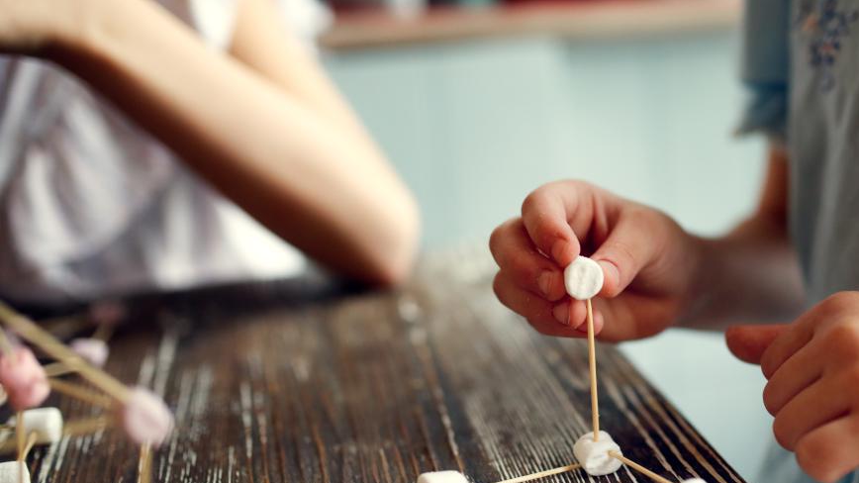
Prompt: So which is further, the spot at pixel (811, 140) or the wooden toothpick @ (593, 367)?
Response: My answer is the spot at pixel (811, 140).

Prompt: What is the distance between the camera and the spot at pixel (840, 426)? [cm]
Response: 32.9 centimetres, roughly.

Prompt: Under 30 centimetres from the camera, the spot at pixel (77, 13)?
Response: no

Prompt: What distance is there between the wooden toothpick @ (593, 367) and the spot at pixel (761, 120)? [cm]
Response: They're about 21.8 centimetres apart.

